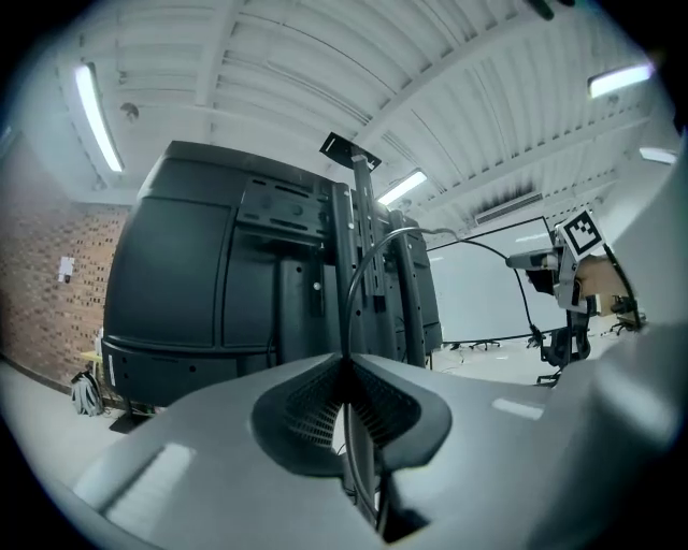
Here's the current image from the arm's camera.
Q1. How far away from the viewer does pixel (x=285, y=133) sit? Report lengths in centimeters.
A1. 128.0 cm

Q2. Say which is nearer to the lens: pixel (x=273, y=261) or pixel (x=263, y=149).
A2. pixel (x=273, y=261)

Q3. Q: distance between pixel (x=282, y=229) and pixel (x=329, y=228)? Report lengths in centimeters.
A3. 11.0 cm

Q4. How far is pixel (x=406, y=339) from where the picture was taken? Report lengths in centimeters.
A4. 40.4 cm

